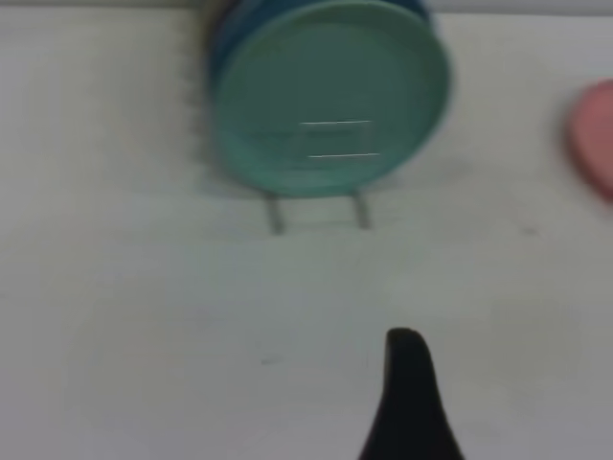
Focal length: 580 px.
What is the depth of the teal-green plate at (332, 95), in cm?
46.7
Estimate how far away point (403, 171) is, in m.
0.596
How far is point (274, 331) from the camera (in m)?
0.483
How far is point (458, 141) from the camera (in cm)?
63.0
